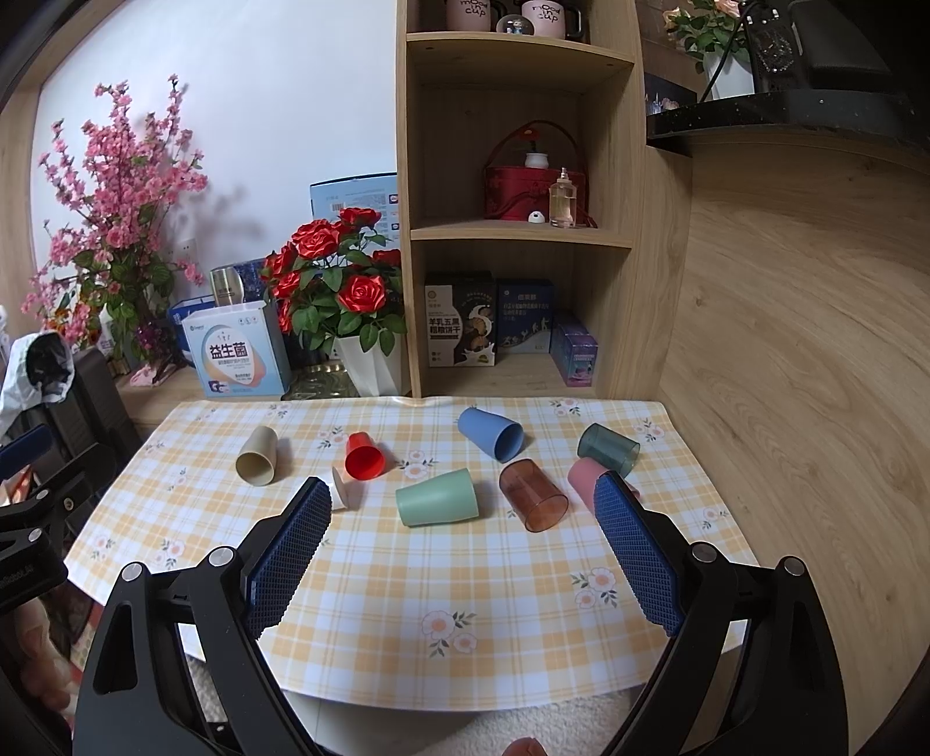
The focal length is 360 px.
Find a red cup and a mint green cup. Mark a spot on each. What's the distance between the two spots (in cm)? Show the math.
Red cup: at (363, 457), depth ≈ 57.4 cm
Mint green cup: at (447, 497), depth ≈ 46.0 cm
Difference across the image ≈ 14.5 cm
Depth difference = 57.4 - 46.0 = 11.4 cm
Straight-line distance = sqrt(difference across the image^2 + depth difference^2) = sqrt(14.5^2 + 11.4^2) = 18.4 cm
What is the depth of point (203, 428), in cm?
67.2
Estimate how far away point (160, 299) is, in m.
0.938
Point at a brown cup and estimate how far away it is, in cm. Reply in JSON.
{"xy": [537, 502], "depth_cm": 44.1}
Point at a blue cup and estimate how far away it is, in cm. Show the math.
Pixel: (499, 437)
Edges: (463, 412), (520, 450)
Size in pixels = sqrt((520 - 463)^2 + (450 - 412)^2) = 69 px
Real size ≈ 12.1 cm
Distance = focal length * real size / size in pixels = 360 * 12.1 / 69 = 63.1 cm
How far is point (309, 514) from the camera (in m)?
0.098
